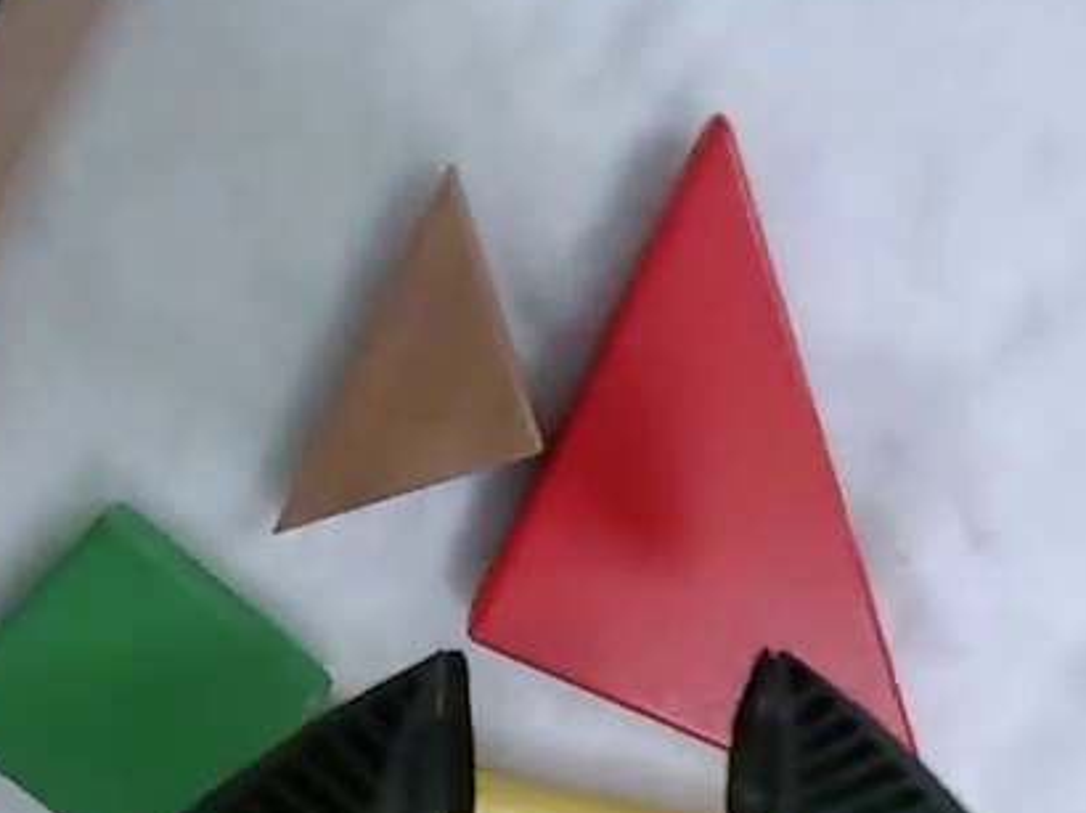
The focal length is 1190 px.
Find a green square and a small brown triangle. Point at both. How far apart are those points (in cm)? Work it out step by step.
Green square: pixel (133, 673), depth ≈ 14.2 cm
Small brown triangle: pixel (417, 380), depth ≈ 13.5 cm
Gap in the image plane ≈ 4.8 cm
Depth gap = 14.2 - 13.5 = 0.7 cm
Straight-line distance = sqrt(gap in the image plane^2 + depth gap^2) = sqrt(4.8^2 + 0.7^2) = 4.9 cm
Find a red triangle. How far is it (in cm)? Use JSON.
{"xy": [687, 488], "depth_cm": 13.9}
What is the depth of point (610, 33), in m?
0.135
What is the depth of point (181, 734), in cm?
14.4
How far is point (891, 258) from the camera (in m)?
0.141
